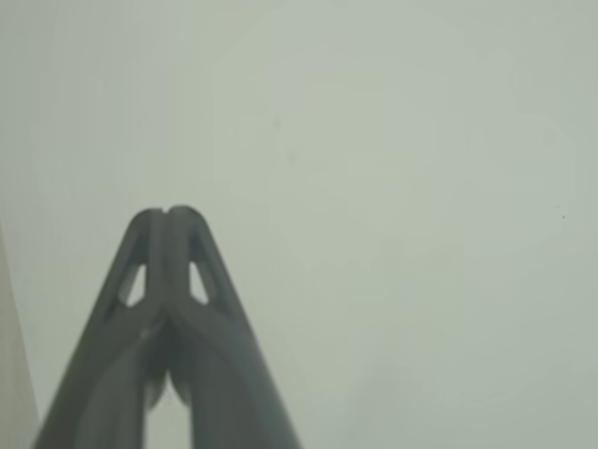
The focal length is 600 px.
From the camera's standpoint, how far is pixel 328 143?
48.9 centimetres

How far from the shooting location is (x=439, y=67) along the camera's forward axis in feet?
1.500

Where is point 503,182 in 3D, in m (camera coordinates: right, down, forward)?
(0.162, -0.035, 0.518)

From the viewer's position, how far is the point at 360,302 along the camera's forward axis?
23.19 inches

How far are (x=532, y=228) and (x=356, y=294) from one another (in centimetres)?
16.0

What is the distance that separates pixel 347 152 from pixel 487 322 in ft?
0.749

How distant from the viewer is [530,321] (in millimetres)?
606

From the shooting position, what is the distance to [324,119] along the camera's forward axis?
1.561 feet

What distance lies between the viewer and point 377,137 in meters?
0.487

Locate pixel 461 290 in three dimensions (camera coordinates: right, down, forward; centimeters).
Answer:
(14.3, 5.9, 58.0)

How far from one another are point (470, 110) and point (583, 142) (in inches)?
4.07

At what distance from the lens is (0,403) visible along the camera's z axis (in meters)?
0.404

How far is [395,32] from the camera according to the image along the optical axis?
439 mm

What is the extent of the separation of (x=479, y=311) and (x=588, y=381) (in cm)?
16.9

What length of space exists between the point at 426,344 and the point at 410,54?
0.299 metres

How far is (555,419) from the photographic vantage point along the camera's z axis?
709 millimetres

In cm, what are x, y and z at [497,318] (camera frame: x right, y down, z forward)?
(18.0, 8.6, 60.1)
